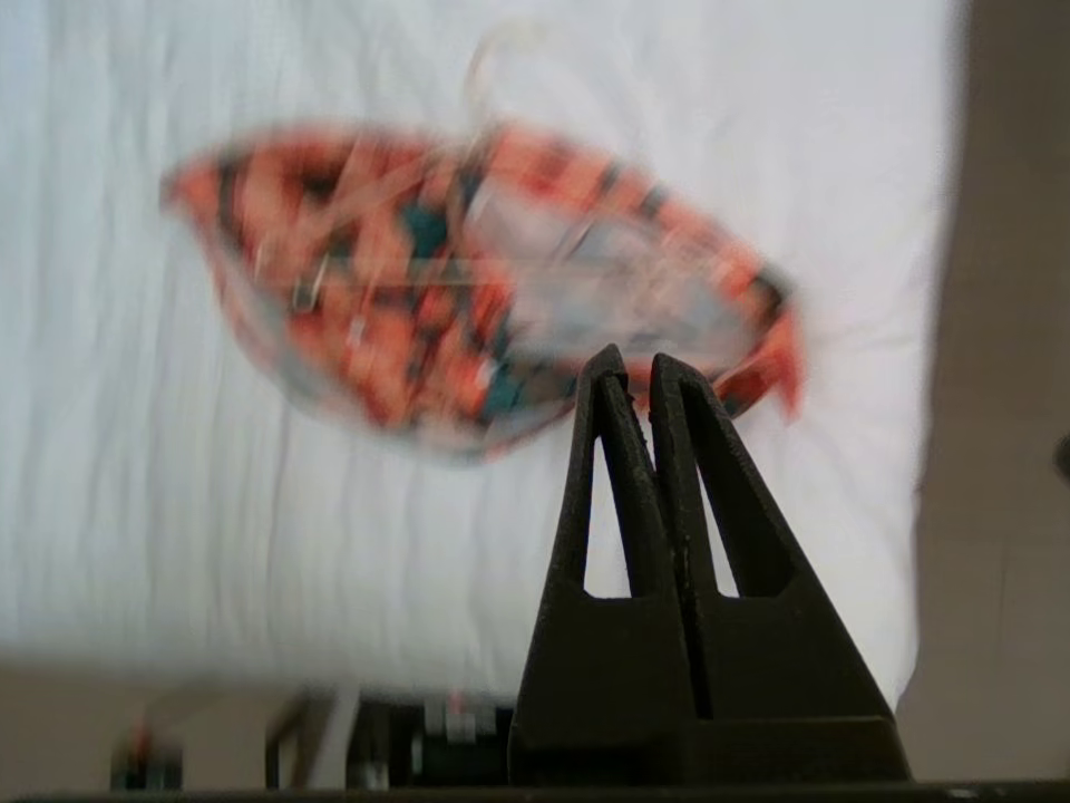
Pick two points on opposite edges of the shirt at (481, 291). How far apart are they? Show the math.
Real size ≈ 50.8 cm
Edges: (219, 298), (785, 283)
Size in pixels = √((785 − 219)² + (298 − 283)²) = 566 px
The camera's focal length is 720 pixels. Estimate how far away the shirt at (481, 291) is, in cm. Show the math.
Depth = focal length × real size / size in pixels = 720 × 50.8 / 566 = 64.6 cm
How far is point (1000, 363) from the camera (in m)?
1.18
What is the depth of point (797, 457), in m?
0.63
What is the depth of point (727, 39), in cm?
60.4
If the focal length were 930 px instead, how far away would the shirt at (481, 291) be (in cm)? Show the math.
Depth = focal length × real size / size in pixels = 930 × 50.8 / 566 = 83.5 cm
